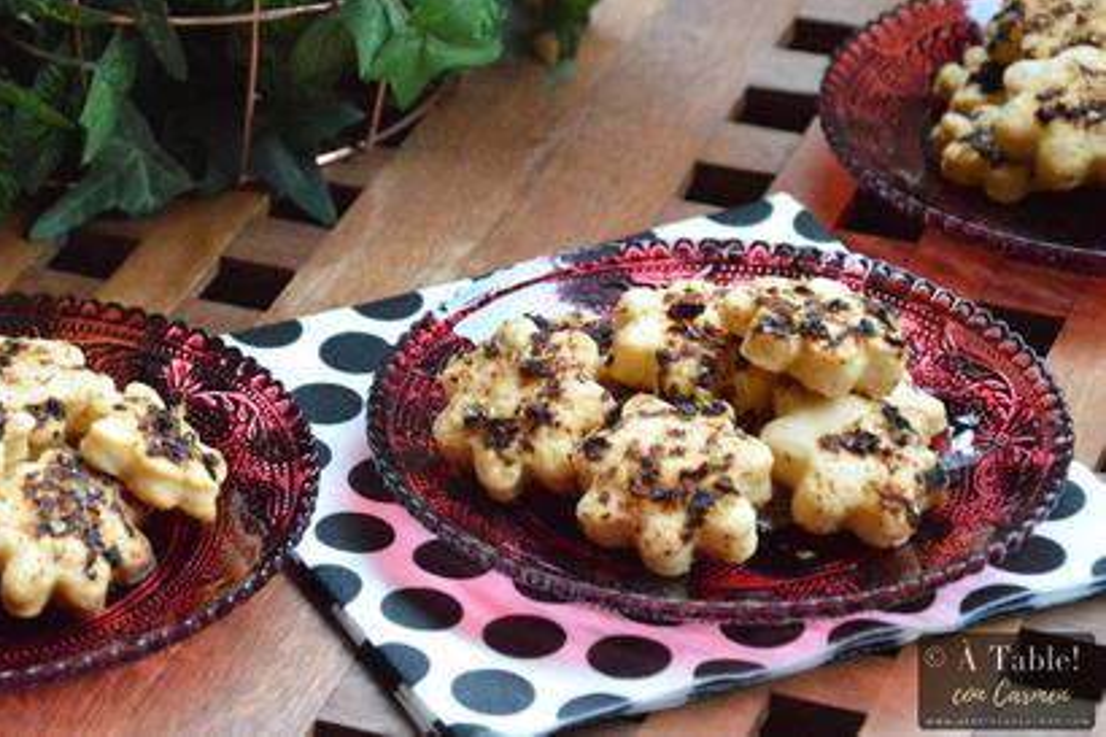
How long would the pile of cookie at 700,414 be if I held it up to a ruler?
Options: 40mm | 60mm | 90mm | 135mm
135mm
What does the red pressed glass plate at 786,560 measure lengthwise?
Options: 89mm | 412mm | 41mm | 191mm
191mm
